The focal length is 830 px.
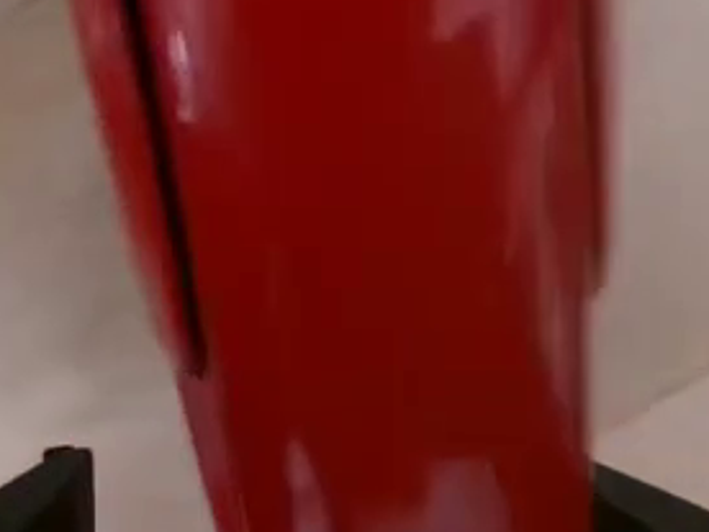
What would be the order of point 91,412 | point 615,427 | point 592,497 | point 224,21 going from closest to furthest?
point 224,21
point 592,497
point 91,412
point 615,427

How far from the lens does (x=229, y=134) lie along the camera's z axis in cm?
6.3

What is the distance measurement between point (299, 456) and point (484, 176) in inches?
1.09

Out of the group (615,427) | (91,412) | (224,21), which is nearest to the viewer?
(224,21)

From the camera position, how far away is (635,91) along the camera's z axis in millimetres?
123

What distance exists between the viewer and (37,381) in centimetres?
11.9

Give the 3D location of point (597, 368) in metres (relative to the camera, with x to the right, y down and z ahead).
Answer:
(0.040, 0.018, 0.144)

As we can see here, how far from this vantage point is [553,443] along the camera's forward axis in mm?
80

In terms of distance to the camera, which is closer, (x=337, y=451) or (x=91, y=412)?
(x=337, y=451)

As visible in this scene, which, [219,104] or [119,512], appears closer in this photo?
[219,104]

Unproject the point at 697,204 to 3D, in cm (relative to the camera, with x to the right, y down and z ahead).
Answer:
(5.1, -0.9, 13.4)

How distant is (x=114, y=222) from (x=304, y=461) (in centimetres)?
5.5

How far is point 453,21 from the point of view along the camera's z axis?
2.50 inches

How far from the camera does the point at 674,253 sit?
13.7 centimetres

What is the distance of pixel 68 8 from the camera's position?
0.325 feet

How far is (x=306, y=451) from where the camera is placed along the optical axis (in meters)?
0.07

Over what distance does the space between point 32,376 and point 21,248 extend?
21mm

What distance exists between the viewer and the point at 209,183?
0.211 ft

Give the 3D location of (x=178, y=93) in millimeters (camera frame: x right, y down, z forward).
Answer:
(-13, -13, 63)

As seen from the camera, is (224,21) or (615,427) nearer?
(224,21)

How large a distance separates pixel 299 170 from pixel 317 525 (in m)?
0.03
